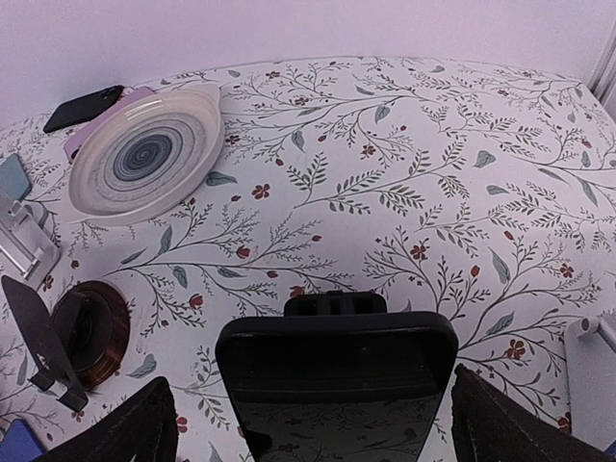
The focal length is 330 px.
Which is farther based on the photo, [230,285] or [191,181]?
[191,181]

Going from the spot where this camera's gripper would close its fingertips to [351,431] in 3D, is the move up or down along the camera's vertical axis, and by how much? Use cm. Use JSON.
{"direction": "down", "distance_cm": 1.9}

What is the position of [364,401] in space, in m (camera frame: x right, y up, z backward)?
(0.017, -0.054, -0.092)

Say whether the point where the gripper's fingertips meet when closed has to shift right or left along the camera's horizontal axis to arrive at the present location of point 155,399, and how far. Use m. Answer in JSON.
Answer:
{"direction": "left", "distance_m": 0.047}

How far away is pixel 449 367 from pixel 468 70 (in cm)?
42.5

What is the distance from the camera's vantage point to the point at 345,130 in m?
0.319

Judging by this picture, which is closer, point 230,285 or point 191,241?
point 230,285

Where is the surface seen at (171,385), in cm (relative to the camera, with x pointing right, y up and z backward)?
(-9.7, -11.1, -20.0)

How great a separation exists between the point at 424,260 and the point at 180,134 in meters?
0.273

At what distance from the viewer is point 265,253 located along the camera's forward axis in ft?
0.824

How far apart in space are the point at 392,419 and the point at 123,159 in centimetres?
34.8

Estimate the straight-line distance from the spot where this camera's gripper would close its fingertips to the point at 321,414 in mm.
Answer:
9

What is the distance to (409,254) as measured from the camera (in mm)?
241

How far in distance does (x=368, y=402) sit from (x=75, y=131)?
1.647 feet

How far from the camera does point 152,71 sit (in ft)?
1.351

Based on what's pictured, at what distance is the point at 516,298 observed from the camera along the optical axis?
21.2 centimetres

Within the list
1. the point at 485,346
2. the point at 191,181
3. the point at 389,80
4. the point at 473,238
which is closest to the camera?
the point at 485,346

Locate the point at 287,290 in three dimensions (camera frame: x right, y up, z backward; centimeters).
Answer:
(-1.6, -4.5, -23.4)

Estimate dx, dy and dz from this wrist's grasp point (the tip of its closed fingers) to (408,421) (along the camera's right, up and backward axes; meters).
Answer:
(0.033, -0.014, -0.003)

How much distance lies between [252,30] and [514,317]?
1.411 ft

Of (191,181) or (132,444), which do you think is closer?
(132,444)

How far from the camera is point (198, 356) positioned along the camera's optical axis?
0.211m

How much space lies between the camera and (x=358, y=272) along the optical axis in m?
0.237

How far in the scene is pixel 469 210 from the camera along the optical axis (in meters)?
0.258

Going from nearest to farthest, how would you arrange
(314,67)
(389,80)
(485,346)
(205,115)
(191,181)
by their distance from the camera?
(485,346), (191,181), (205,115), (389,80), (314,67)

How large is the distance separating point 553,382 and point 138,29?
0.593 metres

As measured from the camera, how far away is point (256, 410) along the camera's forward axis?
0.096 m
